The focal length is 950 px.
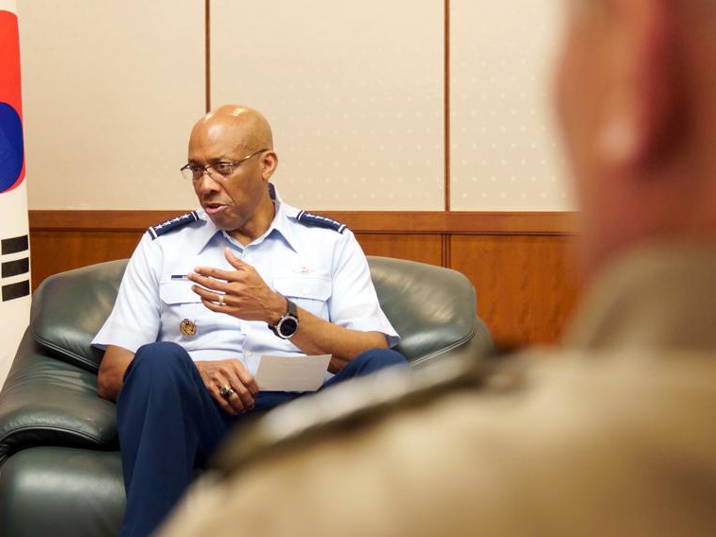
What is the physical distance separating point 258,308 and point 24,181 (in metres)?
1.63

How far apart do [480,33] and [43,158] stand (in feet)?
7.27

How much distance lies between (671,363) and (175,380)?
85.4 inches

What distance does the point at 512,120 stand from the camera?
4.14m

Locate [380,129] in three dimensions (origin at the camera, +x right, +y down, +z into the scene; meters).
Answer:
(0.10, -0.62, 4.29)

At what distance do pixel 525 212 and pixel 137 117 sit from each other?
6.23ft

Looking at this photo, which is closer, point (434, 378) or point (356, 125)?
point (434, 378)

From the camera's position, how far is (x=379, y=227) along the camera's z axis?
4290mm

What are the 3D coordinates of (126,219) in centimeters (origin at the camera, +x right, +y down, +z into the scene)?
(-111, -23, 454)

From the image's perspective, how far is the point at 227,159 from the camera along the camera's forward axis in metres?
2.87

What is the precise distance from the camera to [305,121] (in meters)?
4.38

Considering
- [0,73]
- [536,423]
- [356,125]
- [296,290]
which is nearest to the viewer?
[536,423]

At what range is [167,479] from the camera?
7.18ft

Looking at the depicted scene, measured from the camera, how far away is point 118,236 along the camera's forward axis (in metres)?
4.58

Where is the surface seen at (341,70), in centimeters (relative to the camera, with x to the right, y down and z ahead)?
(-7, -90, 432)

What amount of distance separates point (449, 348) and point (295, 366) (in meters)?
0.50

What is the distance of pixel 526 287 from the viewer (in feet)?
13.7

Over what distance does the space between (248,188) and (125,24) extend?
210cm

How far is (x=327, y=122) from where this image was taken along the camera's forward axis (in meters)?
4.35

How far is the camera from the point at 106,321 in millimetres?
2707

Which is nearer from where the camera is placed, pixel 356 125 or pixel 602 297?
pixel 602 297

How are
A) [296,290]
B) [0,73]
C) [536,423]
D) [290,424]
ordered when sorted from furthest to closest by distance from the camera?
1. [0,73]
2. [296,290]
3. [290,424]
4. [536,423]

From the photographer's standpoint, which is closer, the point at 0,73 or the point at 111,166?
the point at 0,73
